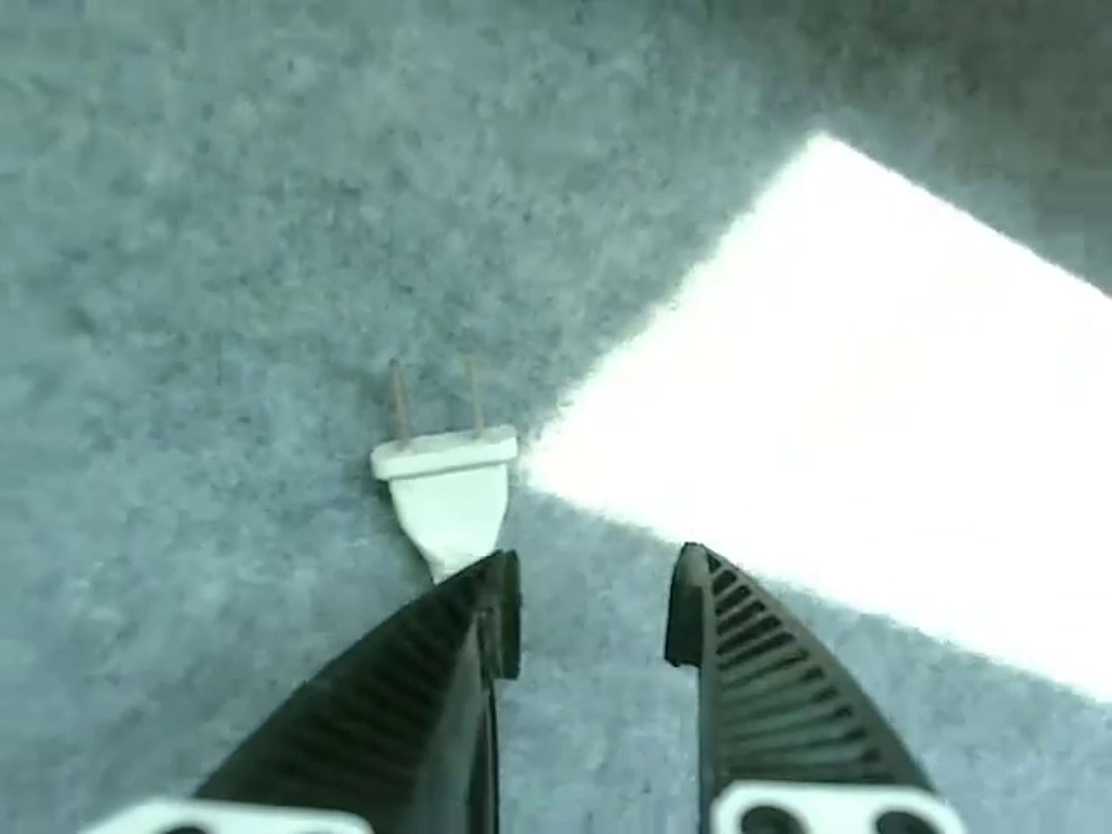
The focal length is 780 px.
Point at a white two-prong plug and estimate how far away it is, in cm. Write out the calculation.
Location: (449, 478)
Opposite edges: (390, 485), (506, 426)
Size in pixels = sqrt((506 - 390)^2 + (485 - 426)^2) = 130 px
Real size ≈ 2.2 cm
Distance from the camera = focal length * real size / size in pixels = 780 * 2.2 / 130 = 13.2 cm
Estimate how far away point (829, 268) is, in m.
0.17
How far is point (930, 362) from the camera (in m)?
0.18
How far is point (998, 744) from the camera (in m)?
0.19
